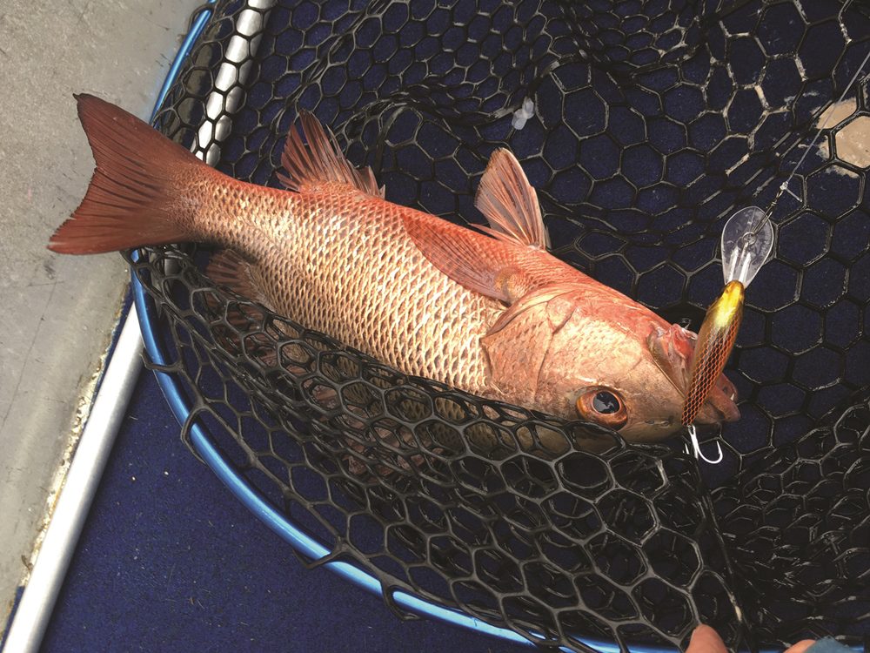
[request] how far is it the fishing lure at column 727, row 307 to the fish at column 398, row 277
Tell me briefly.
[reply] Close to 0.183 m.
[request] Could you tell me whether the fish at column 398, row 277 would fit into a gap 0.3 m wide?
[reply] yes
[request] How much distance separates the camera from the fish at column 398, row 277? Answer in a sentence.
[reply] The camera is 0.577 m from the fish at column 398, row 277.
